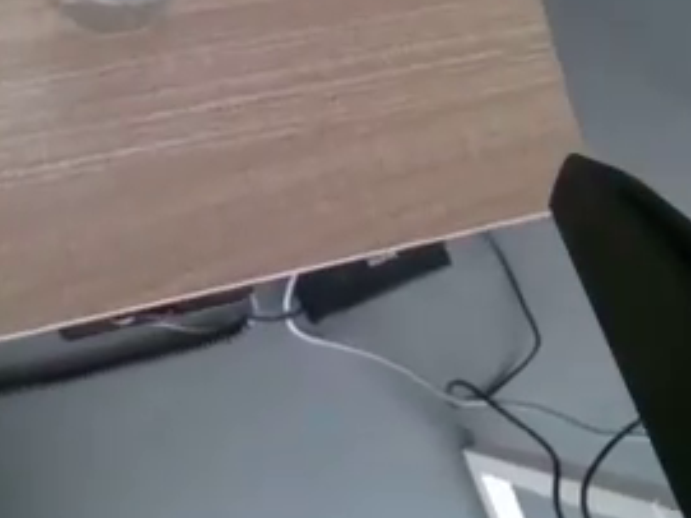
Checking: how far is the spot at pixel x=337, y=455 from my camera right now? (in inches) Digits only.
43.0
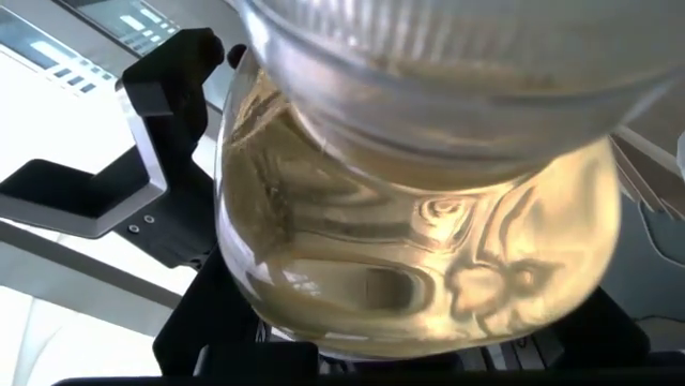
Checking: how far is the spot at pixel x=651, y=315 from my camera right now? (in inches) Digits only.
38.2
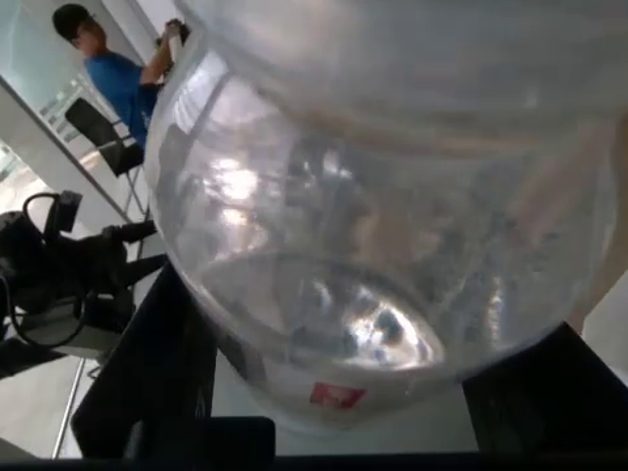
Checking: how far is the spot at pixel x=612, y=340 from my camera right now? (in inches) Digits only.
17.4
